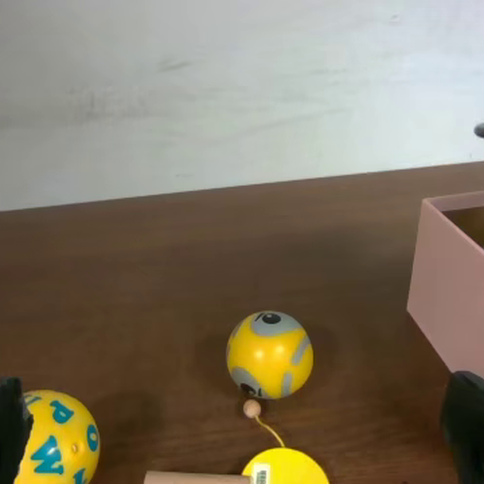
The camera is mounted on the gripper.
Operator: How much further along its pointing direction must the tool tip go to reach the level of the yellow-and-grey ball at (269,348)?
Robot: Close to 0.141 metres.
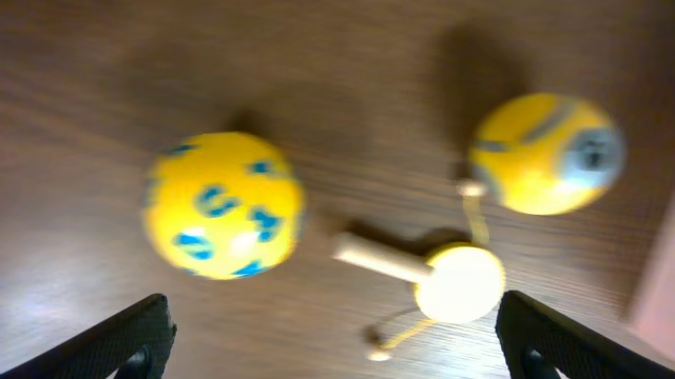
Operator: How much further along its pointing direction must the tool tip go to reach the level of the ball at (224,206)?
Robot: Close to 0.039 metres.
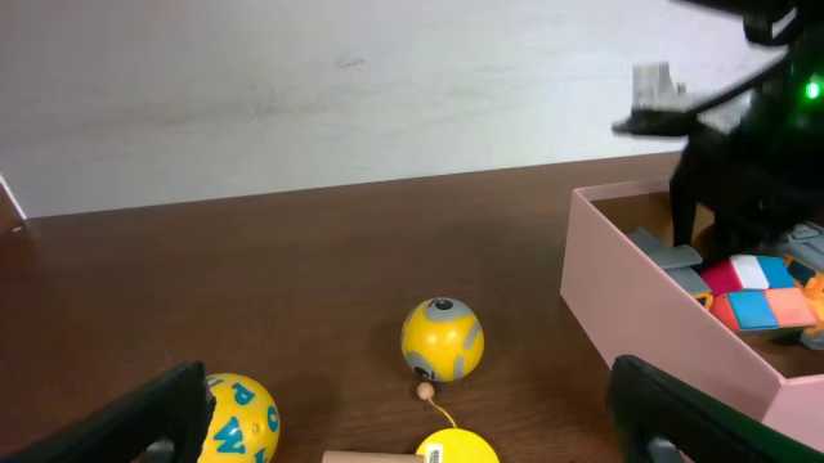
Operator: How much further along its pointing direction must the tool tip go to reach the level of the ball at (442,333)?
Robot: Close to 0.143 metres.
